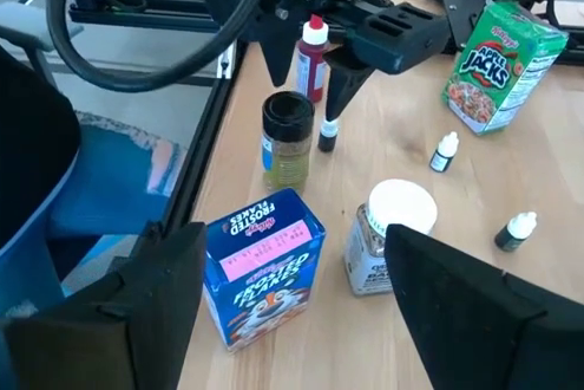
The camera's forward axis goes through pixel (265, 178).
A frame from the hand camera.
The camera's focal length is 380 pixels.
Query: Estimate the offset from the camera to the white-capped jar in cm, expressed along x right, y forward, z up.
Result: (9.2, 25.6, -1.8)
